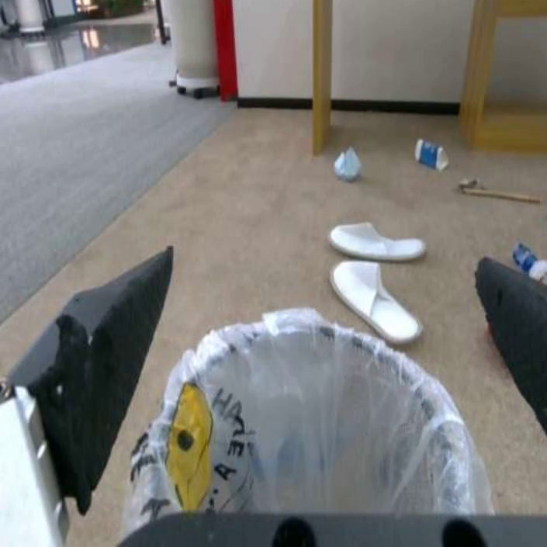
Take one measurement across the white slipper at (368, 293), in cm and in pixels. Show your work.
True span ≈ 22.1 cm
Opposite edges: (345, 261), (403, 343)
Apparent span = √((403 - 345)² + (343 - 261)²) = 100 px
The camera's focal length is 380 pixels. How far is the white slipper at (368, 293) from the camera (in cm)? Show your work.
Distance = focal length · true span / apparent span = 380 · 22.1 / 100 = 84.0 cm
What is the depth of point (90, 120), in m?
2.07
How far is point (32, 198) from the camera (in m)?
1.34
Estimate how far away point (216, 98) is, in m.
2.36
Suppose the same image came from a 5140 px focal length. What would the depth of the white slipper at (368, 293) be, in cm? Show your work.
Distance = focal length · true span / apparent span = 5140 · 22.1 / 100 = 1135.9 cm
